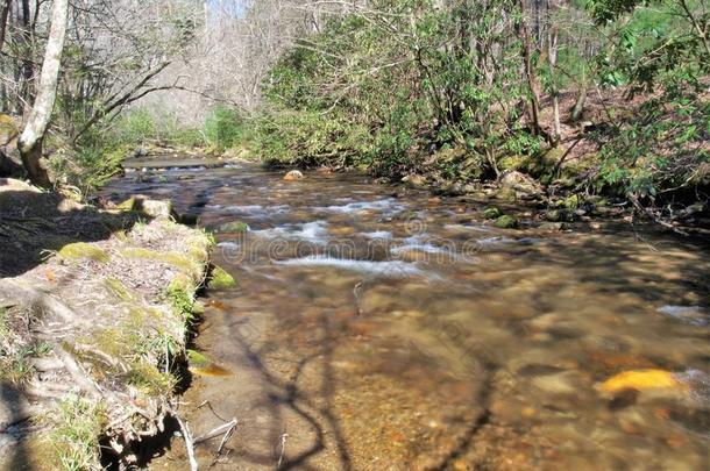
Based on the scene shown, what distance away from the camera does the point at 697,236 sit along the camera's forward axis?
7.34m

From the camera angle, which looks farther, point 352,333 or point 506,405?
point 352,333

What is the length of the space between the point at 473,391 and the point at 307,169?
53.6 ft

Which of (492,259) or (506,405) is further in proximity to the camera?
(492,259)

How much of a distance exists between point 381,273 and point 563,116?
34.4 feet

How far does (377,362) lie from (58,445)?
227 centimetres

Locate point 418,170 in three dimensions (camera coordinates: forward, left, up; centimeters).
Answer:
(1478, -174, 179)

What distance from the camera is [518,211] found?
9.88 metres

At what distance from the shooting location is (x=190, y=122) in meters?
33.4

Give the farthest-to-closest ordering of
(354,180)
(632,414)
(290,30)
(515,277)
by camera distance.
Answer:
(290,30)
(354,180)
(515,277)
(632,414)

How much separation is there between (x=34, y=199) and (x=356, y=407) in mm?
4478

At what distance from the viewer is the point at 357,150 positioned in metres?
17.0

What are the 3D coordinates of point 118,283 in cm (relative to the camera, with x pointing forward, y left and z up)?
(415, 182, -37)

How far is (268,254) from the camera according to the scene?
7.38m

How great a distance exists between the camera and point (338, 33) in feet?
55.0

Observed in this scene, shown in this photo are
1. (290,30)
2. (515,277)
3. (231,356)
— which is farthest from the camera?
(290,30)

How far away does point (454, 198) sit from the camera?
1159cm

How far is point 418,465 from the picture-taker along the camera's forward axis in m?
2.89

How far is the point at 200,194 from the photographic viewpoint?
1344 centimetres

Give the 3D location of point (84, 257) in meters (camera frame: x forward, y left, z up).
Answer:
(4.50, 2.26, -0.18)

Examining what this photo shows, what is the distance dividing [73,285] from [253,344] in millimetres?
1395

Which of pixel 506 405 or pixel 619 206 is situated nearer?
pixel 506 405

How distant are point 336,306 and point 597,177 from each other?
6.42 meters
